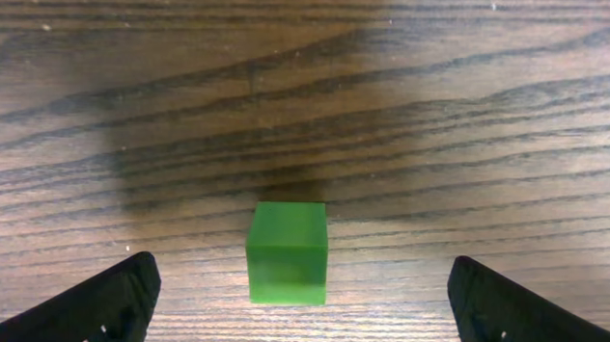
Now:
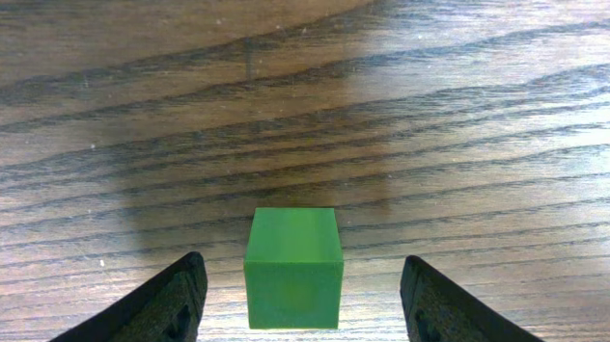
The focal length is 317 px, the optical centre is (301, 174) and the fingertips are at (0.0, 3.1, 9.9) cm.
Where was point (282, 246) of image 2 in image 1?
[277, 233]
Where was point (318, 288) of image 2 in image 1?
[308, 270]
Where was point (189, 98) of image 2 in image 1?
[203, 110]
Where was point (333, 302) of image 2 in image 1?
[319, 281]
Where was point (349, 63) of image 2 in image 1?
[335, 80]
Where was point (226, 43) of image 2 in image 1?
[233, 65]
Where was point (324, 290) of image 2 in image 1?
[312, 272]
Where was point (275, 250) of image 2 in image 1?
[271, 236]
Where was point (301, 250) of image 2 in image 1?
[294, 238]
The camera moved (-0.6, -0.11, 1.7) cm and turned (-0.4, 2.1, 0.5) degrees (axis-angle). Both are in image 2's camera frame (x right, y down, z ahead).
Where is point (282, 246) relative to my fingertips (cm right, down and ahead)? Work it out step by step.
Match in image 1: (277, 233)
Lens distortion: small
Corrected for the turn = (277, 233) rotated by (0.4, -2.1, -0.5) degrees = (266, 231)
Parallax in x = 266 - 282 = -16 px
Pixels from centre = 266 - 301 = -35 px
Depth = (focal length * move right - pixels from centre * move ahead) / parallax = (317 * (-0.6) - (-35) * 1.7) / (-16) = (-190.2 - (-59.5)) / (-16) = -130.7 / (-16) = 8.2 cm
Right of the camera = (x - centre x) * depth / focal length = (282 - 301) * 8.2 / 317 = -0.5 cm
Down from the camera = (y - centre y) * depth / focal length = (246 - 174) * 8.2 / 317 = 1.9 cm
From the fingertips = (right, down, depth) - fingertips = (-0.5, 1.9, 8.2) - (0.0, 3.1, 9.9) = (-0.5, -1.2, -1.7) cm
Is that point where the fingertips would close? no
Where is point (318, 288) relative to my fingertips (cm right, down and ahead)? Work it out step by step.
Match in image 1: (308, 270)
Lens distortion: small
Corrected for the turn = (308, 270) rotated by (0.4, -2.1, -0.5) degrees = (297, 268)
Parallax in x = 297 - 318 = -21 px
Pixels from centre = 297 - 301 = -4 px
Depth = (focal length * move right - pixels from centre * move ahead) / parallax = (317 * (-0.6) - (-4) * 1.7) / (-21) = (-190.2 - (-6.8)) / (-21) = -183.4 / (-21) = 8.7 cm
Right of the camera = (x - centre x) * depth / focal length = (318 - 301) * 8.7 / 317 = 0.5 cm
Down from the camera = (y - centre y) * depth / focal length = (288 - 174) * 8.7 / 317 = 3.1 cm
From the fingertips = (right, down, depth) - fingertips = (0.5, 3.1, 8.7) - (0.0, 3.1, 9.9) = (0.5, 0.0, -1.2) cm
Is that point where the fingertips would close? yes
